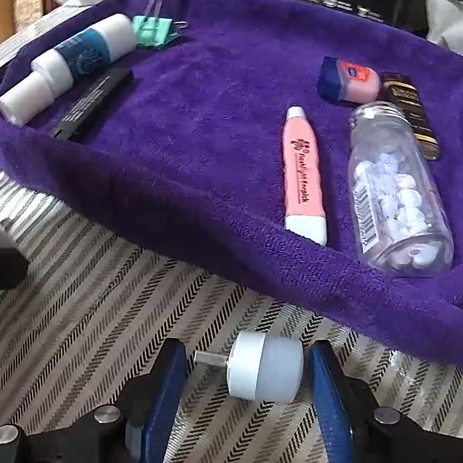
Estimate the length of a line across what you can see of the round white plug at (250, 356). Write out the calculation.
Physical size ≈ 2.2 cm
Edge pixels: (245, 399), (254, 331)
Apparent size = √((254 - 245)² + (399 - 331)²) = 69 px
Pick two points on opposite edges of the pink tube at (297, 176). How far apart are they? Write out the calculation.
Physical size ≈ 1.6 cm
Edge pixels: (283, 177), (320, 175)
Apparent size = √((320 - 283)² + (177 - 175)²) = 37 px
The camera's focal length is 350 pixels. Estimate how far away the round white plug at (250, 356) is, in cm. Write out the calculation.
Distance = focal length × physical size / apparent size = 350 × 2.2 / 69 = 11.2 cm
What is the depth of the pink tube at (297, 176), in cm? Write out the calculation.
Distance = focal length × physical size / apparent size = 350 × 1.6 / 37 = 15.1 cm
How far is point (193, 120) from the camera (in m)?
0.181
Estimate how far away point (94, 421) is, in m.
0.070
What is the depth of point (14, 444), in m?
0.058
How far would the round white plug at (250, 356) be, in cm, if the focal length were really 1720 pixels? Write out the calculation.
Distance = focal length × physical size / apparent size = 1720 × 2.2 / 69 = 54.8 cm
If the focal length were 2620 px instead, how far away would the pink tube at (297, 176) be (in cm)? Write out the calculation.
Distance = focal length × physical size / apparent size = 2620 × 1.6 / 37 = 113.3 cm
